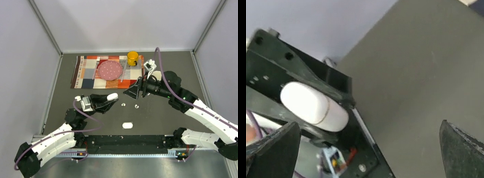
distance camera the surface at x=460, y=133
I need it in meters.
0.121 meters

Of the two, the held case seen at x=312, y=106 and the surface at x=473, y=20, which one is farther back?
the surface at x=473, y=20

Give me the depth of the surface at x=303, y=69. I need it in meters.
0.229 meters

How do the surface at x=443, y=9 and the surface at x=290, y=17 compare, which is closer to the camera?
the surface at x=443, y=9

